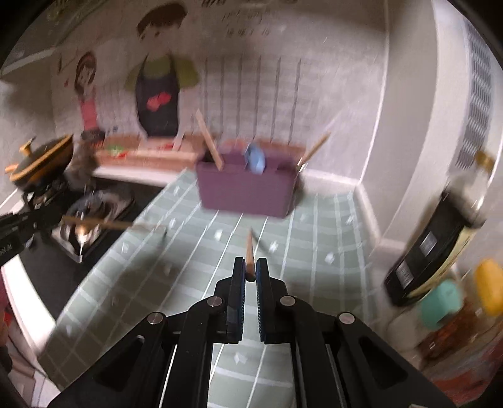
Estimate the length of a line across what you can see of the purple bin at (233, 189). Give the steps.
Actual size: about 17.9 cm
Opposite edges: (197, 175), (294, 187)
Apparent size = sqrt((294 - 197)^2 + (187 - 175)^2) = 98 px
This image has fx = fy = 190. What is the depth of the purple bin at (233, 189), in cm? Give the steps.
Depth = focal length * actual size / apparent size = 190 * 17.9 / 98 = 34.7 cm
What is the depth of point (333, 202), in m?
0.423
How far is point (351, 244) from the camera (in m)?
0.315
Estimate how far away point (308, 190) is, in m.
0.454
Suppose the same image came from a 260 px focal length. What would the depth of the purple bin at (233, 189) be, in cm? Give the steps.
Depth = focal length * actual size / apparent size = 260 * 17.9 / 98 = 47.5 cm
